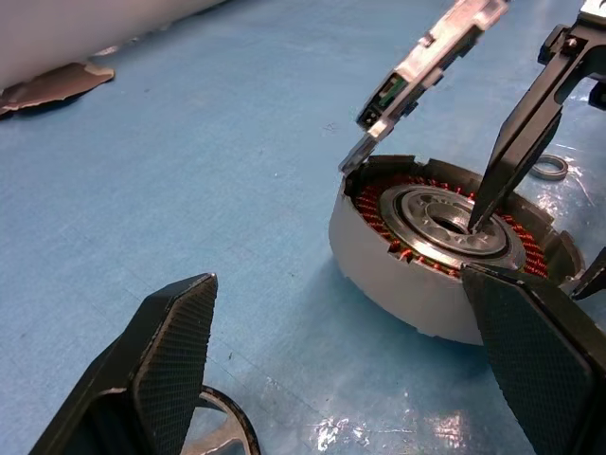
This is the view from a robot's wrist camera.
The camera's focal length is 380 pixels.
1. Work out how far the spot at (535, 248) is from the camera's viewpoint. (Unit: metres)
Roughly 0.147 metres.
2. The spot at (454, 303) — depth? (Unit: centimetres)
The depth is 12.0 centimetres.
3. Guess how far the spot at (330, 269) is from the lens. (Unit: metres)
Looks like 0.181 metres.
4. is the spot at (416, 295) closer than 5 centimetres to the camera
No.
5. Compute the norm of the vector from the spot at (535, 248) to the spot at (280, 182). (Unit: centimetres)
The distance is about 14.0 centimetres.
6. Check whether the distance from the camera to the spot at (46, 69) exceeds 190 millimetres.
Yes.
